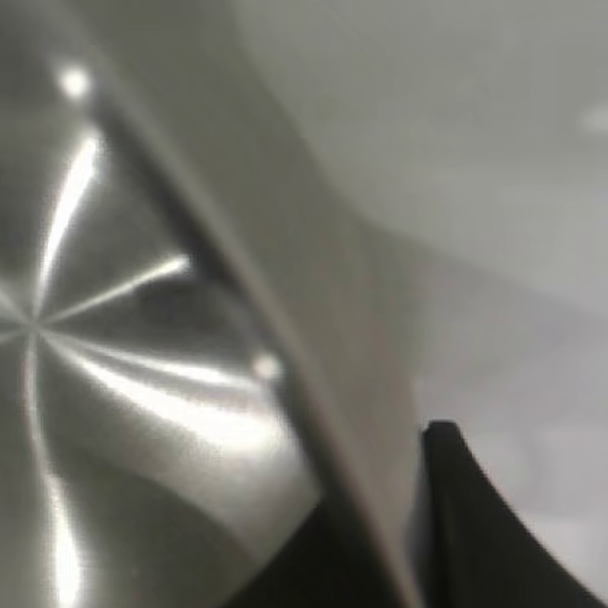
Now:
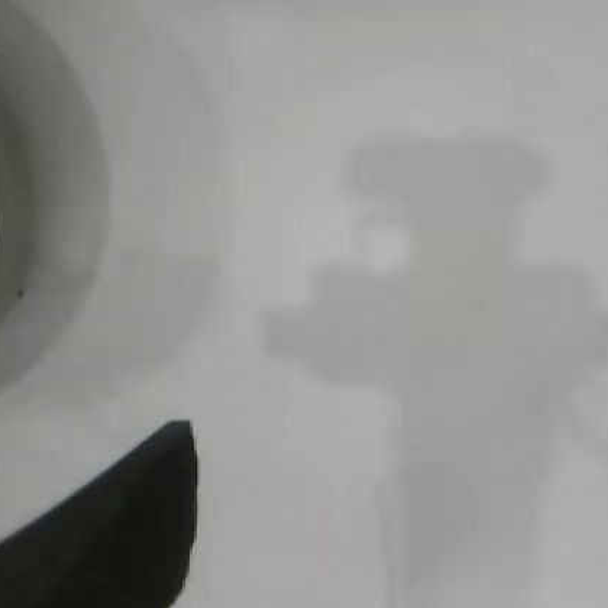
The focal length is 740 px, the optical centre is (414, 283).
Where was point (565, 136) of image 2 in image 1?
out of view
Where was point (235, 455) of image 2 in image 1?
out of view
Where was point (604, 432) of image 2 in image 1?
out of view
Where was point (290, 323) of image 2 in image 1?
out of view
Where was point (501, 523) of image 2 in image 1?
out of view
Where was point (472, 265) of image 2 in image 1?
out of view
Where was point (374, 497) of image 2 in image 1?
out of view
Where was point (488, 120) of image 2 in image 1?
out of view
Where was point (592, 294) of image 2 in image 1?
out of view
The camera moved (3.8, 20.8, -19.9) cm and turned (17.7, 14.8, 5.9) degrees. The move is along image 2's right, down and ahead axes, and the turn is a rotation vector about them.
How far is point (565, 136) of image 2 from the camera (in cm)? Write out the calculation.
In image 1: out of view, so can't triangulate
Depth by eye ≈ 37.7 cm
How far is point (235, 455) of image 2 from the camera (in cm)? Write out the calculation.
In image 1: out of view, so can't triangulate
Depth by eye ≈ 38.6 cm
